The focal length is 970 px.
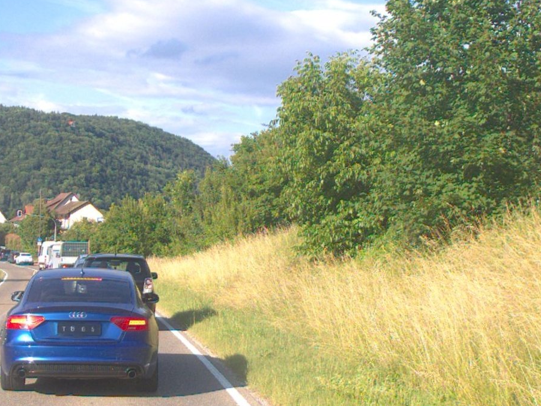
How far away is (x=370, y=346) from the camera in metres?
13.5

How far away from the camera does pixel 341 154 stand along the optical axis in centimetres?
2757

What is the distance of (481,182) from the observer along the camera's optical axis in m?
21.4

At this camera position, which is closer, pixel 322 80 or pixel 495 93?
pixel 495 93

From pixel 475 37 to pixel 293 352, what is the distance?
391 inches

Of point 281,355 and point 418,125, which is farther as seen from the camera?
point 418,125

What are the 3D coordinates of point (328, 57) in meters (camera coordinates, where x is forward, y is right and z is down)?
(29.56, 1.70, -4.12)

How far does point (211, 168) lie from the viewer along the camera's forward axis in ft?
190

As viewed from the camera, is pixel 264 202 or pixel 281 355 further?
pixel 264 202

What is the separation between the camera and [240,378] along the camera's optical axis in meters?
12.9

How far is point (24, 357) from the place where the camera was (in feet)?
32.9

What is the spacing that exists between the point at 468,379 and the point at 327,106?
20.3 meters

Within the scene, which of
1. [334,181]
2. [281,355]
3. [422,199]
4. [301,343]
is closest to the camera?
[281,355]

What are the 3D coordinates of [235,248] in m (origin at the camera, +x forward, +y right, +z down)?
(42.02, -1.55, 1.87)

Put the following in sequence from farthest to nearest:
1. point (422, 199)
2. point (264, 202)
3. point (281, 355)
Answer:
point (264, 202)
point (422, 199)
point (281, 355)

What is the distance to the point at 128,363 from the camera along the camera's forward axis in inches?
399

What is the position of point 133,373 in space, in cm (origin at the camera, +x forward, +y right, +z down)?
(1036, -148, 177)

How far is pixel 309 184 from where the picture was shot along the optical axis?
2855cm

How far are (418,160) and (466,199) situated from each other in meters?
1.97

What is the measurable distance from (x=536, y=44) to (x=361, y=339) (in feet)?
32.8

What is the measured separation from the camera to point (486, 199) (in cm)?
2138

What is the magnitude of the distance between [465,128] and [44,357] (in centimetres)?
1291

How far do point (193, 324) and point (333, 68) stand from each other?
11.0 m
